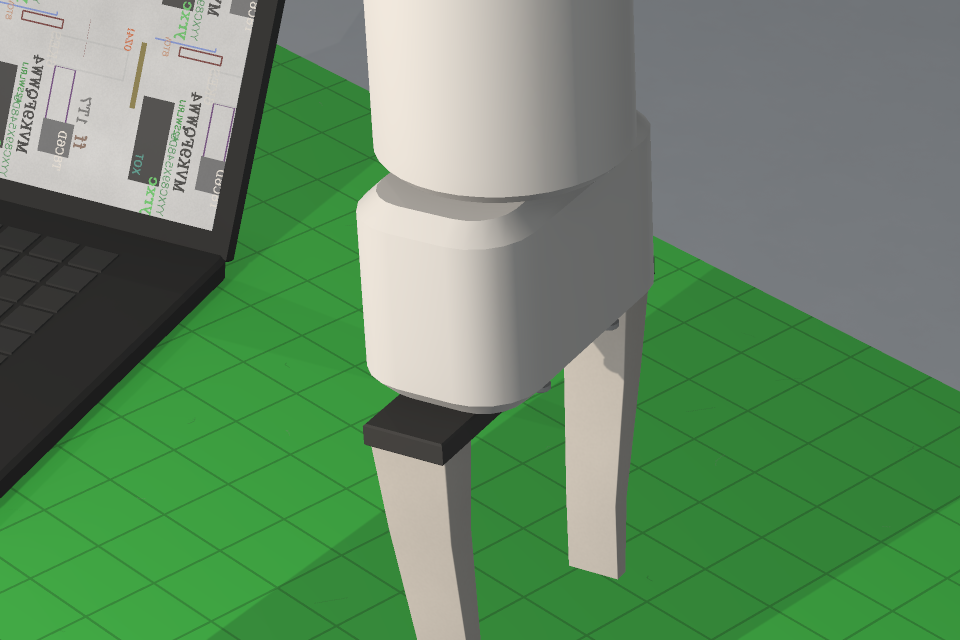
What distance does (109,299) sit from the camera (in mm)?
1476

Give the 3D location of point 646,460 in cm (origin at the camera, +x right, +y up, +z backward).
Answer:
(6.7, -5.6, -140.8)

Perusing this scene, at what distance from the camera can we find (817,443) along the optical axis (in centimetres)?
142.4

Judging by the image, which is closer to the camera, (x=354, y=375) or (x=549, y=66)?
(x=549, y=66)

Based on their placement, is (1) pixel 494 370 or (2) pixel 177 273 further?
(2) pixel 177 273

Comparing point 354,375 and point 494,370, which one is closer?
point 494,370

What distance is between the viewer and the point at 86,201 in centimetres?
153.3

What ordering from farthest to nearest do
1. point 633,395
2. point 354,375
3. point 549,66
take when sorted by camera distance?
point 354,375 → point 633,395 → point 549,66

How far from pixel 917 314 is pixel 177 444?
1.535 m

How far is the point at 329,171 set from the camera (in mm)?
1608

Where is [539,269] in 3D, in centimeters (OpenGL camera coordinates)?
(1.4, 1.2, -81.8)

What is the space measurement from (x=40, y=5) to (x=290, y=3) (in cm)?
179.0

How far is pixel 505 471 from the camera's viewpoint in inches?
54.99

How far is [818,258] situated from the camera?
293.5 cm

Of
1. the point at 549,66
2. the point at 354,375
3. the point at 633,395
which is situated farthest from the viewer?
the point at 354,375

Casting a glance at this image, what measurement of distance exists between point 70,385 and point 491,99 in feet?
2.115

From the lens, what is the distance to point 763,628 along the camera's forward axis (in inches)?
51.62

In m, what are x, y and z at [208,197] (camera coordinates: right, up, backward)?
(-0.117, 0.053, -1.513)

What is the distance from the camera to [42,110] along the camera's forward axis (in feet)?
5.044

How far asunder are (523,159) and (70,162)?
0.753 meters

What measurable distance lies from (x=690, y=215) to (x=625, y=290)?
7.011ft

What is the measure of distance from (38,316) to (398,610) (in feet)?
0.787

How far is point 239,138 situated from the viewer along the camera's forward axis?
59.32 inches
